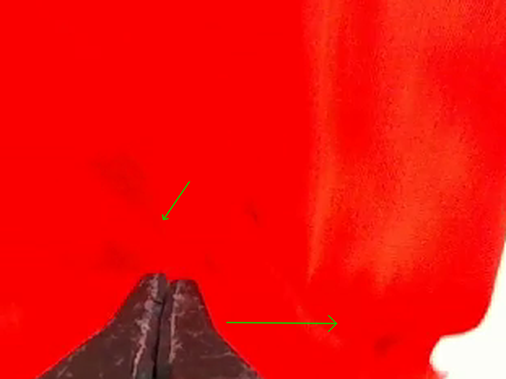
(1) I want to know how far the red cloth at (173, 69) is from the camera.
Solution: around 0.157 metres
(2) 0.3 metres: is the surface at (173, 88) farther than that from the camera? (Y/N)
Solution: N
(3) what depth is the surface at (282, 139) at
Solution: around 0.170 metres
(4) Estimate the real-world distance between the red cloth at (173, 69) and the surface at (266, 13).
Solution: around 0.026 metres
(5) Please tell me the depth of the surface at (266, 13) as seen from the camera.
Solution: around 0.154 metres
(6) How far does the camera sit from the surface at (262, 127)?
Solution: around 0.168 metres
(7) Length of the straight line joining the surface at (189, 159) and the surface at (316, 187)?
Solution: around 0.036 metres
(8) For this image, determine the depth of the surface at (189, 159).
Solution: around 0.169 metres
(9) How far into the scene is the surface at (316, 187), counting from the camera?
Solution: around 0.177 metres
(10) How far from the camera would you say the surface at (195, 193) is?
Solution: around 0.174 metres
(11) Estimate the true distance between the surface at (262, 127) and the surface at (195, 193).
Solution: around 0.026 metres
